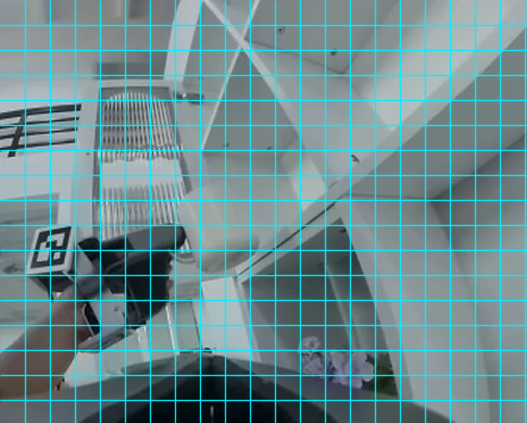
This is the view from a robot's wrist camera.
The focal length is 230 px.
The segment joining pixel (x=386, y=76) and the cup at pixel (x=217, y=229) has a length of 42.6 centimetres.
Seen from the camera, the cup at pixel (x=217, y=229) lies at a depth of 26.3 centimetres.
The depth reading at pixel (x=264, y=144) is 61.6 centimetres.
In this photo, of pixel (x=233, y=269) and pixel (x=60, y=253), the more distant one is pixel (x=233, y=269).
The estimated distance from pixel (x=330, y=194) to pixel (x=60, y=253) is 29.9 centimetres.
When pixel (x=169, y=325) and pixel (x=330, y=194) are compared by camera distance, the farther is pixel (x=169, y=325).
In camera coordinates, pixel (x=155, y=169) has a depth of 48.3 centimetres.
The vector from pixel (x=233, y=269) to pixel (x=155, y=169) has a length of 28.2 centimetres.
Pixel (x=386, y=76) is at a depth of 40.8 centimetres.
